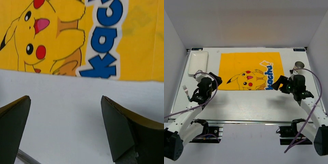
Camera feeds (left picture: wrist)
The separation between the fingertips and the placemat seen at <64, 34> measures 184 millimeters.
